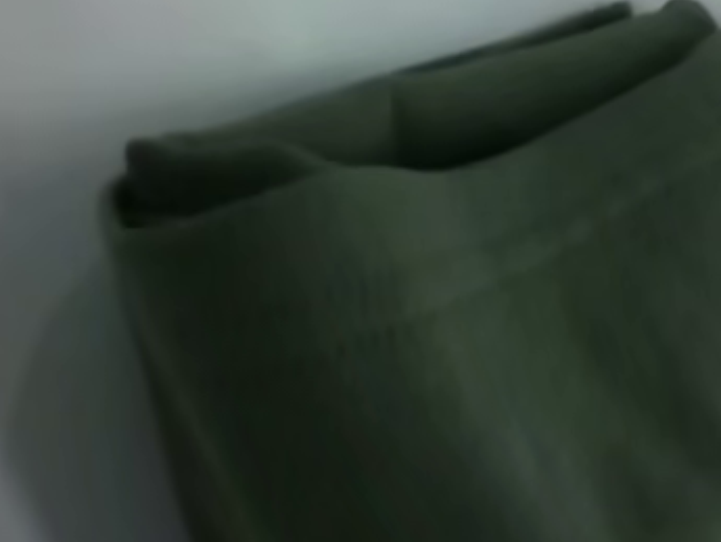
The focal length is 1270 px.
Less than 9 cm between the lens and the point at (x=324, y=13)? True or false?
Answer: false
